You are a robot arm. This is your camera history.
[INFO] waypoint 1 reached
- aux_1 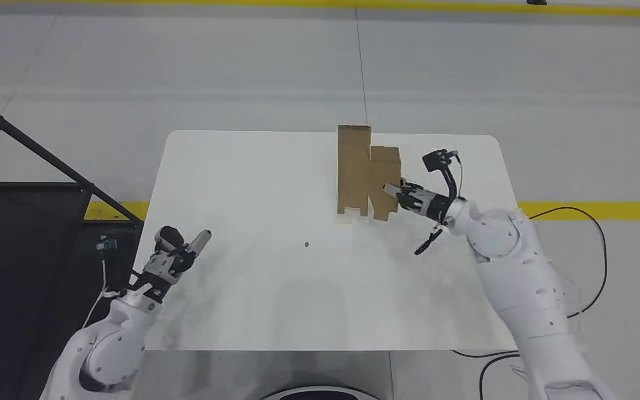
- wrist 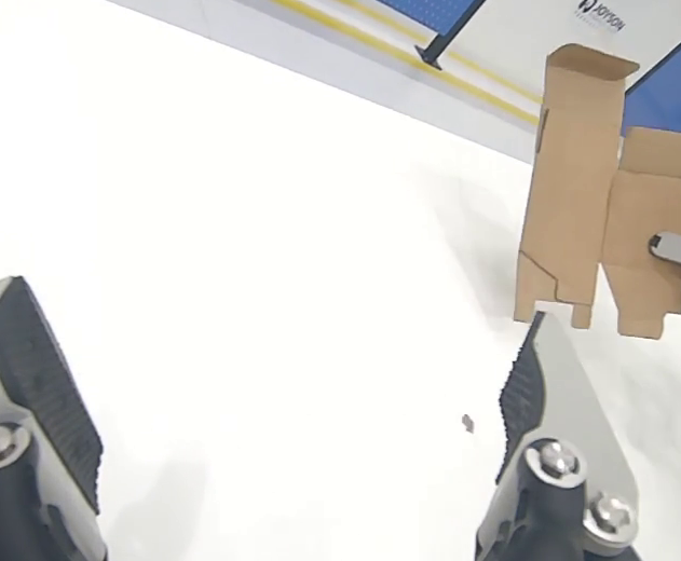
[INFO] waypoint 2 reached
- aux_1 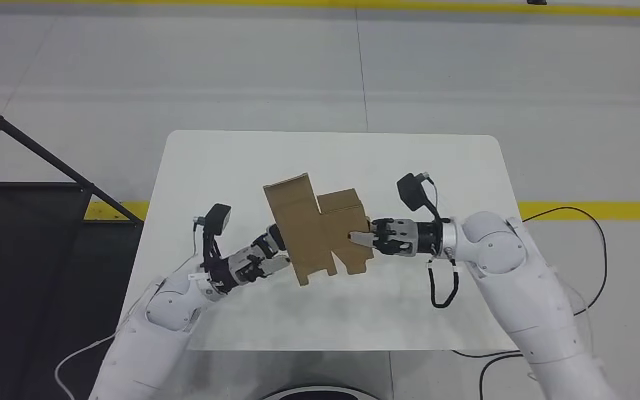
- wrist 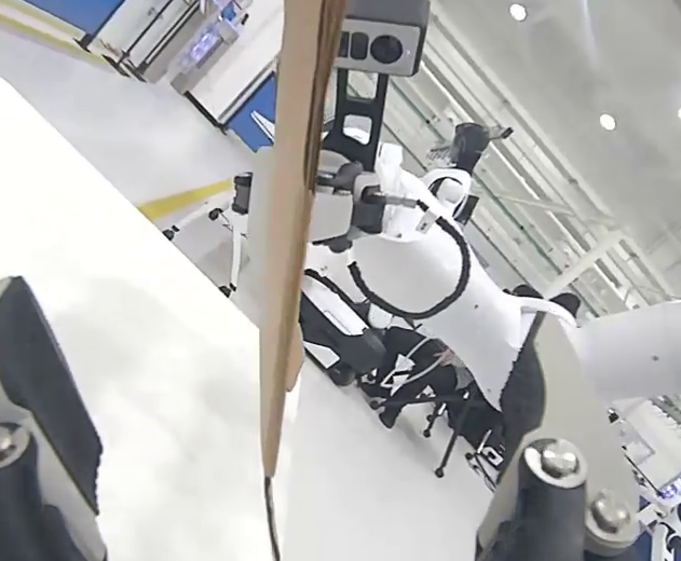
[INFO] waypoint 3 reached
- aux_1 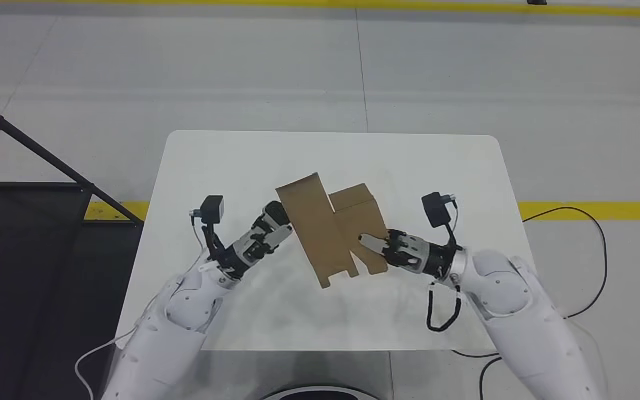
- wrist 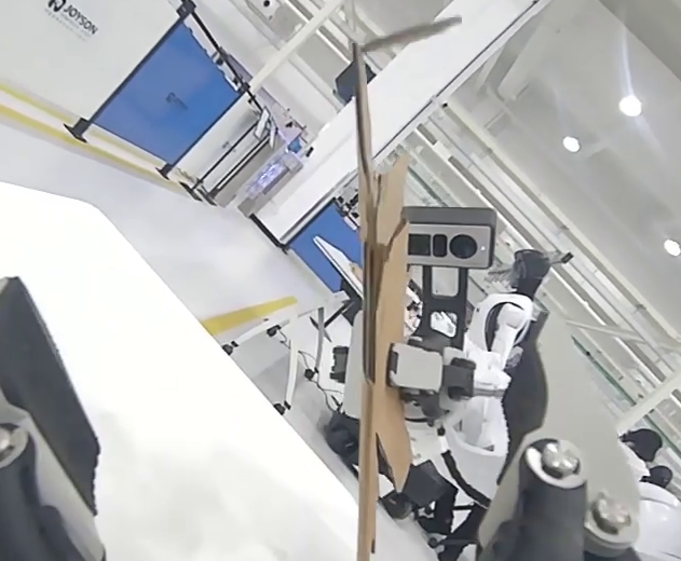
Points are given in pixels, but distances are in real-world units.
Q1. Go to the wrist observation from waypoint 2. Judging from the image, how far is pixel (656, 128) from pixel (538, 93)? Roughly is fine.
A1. Approximately 113 centimeters

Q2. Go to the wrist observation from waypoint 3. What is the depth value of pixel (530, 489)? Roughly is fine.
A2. Approximately 8 centimeters

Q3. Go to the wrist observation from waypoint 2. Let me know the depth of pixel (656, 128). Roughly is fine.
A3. Approximately 513 centimeters

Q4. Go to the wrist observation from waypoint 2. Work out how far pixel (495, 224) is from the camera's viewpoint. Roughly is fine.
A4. Approximately 592 centimeters

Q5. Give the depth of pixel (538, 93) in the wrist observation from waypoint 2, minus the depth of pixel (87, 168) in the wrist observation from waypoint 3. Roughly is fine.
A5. 236 centimeters

